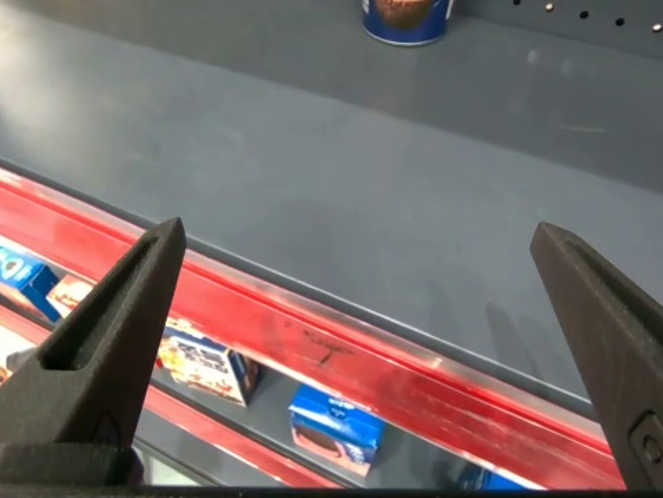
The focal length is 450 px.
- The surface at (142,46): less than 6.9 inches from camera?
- no
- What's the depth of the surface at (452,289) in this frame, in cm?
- 20.4 centimetres
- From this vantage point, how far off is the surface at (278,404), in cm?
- 52.9 centimetres
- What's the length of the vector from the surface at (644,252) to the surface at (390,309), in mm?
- 127 millimetres
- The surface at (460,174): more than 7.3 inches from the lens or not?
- yes
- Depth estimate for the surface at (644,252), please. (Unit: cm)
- 21.4 centimetres
